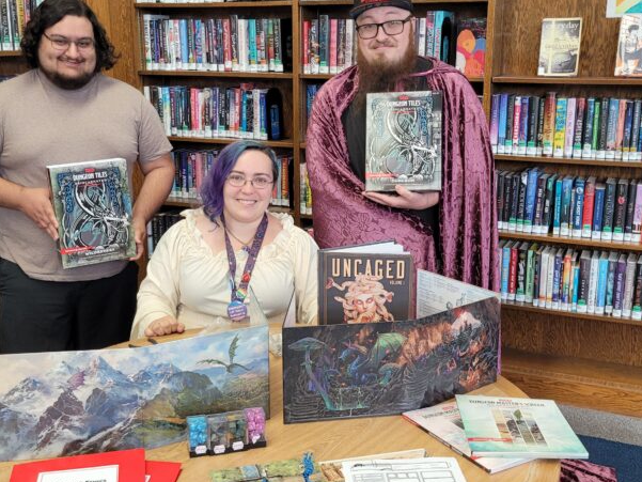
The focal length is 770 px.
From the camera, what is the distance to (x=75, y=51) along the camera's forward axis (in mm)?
2561

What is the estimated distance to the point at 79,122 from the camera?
2631 millimetres

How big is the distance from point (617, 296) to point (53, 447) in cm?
257

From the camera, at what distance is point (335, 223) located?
2880 mm

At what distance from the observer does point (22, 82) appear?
103 inches

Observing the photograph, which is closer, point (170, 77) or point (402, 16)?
point (402, 16)

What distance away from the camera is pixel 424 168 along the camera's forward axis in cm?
266

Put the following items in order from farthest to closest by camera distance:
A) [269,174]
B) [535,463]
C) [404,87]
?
[404,87]
[269,174]
[535,463]

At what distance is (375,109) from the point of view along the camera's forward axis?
103 inches

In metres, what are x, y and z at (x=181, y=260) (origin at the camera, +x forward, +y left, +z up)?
(2.38, 0.43, -0.06)

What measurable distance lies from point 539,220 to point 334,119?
1114mm

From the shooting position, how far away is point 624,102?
3.23 meters

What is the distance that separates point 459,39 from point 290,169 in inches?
41.3

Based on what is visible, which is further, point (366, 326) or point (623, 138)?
point (623, 138)

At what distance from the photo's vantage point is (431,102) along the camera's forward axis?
260 cm

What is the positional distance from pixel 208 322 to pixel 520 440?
1.06 meters

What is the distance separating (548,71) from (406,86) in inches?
34.4

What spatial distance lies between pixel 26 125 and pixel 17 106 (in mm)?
72

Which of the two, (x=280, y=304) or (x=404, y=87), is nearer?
(x=280, y=304)

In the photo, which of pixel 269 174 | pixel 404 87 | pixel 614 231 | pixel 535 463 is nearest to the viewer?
pixel 535 463

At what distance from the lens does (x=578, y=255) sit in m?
3.46

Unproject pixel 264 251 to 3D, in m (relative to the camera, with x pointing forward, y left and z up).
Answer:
(2.35, 0.17, -0.03)

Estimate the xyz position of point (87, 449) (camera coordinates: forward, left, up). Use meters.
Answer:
(1.61, 0.49, -0.44)
